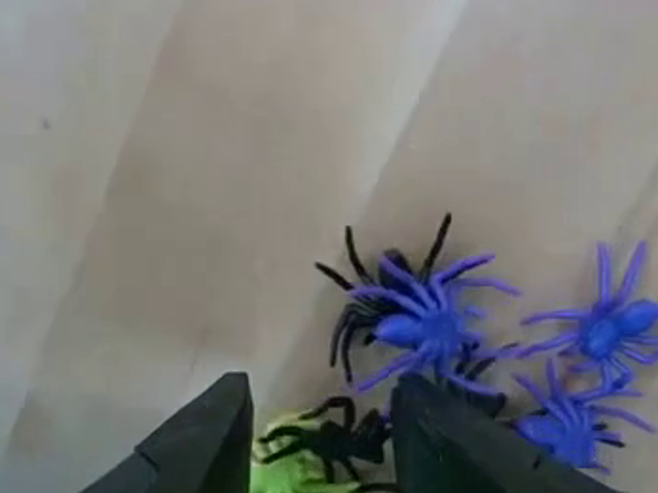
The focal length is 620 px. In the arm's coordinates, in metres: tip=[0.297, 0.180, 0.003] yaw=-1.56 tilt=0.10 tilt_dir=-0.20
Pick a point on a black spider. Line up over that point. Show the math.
Black spider: at (329, 437)
Where the gripper would land: (321, 379)
Error right in the image ≈ 0.002 m
Error up in the image ≈ -0.012 m
Image right, in the arm's axes = (cos(yaw), sin(yaw)) = (cos(-1.56), sin(-1.56)) = (0.011, -1.000)
Image up, in the arm's axes = (-sin(yaw), cos(yaw)) = (1.000, 0.011)
Move = error right · image right + error up · image up = 0.002 · (0.011, -1.000) + (-0.012) · (1.000, 0.011) = (-0.012, -0.002) m
New position = tip + move = (0.297, 0.180) + (-0.012, -0.002) = (0.285, 0.178) m
Distance to move = √((-0.012)² + (-0.002)²) = 0.012 m
Already lined up (within 0.02 m)? 0.012 < 0.02, so yes
